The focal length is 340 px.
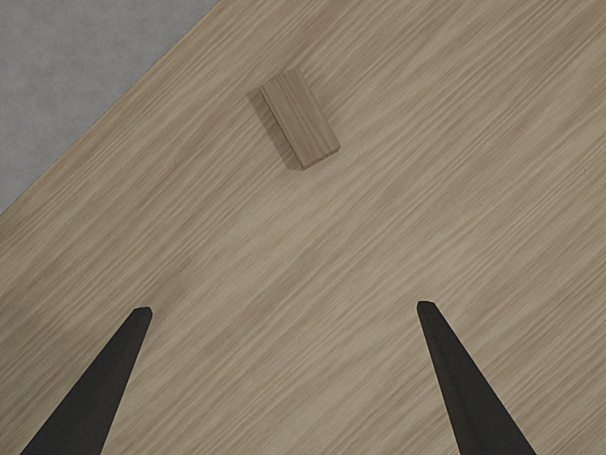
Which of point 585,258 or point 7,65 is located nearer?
point 585,258

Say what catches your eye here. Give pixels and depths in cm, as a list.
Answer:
- block (300,118): 33.5 cm

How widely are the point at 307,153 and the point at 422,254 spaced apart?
167mm

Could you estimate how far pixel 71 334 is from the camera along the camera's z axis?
373mm

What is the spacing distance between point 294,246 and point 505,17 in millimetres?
335

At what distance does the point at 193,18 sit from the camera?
1.237m

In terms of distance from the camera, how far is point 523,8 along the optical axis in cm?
36.0

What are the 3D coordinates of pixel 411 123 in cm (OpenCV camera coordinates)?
(11.7, -11.3, 36.5)

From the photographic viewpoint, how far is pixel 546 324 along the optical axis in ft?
1.216

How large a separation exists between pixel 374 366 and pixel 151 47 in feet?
4.439

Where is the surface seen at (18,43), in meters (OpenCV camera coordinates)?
(-1.053, -0.680, 1.243)

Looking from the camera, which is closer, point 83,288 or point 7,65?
point 83,288

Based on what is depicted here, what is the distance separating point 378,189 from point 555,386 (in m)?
0.294

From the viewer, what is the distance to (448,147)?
1.198 feet

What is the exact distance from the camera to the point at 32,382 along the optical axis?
0.375 meters

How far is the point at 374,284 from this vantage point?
0.370 m

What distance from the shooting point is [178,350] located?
1.225 feet
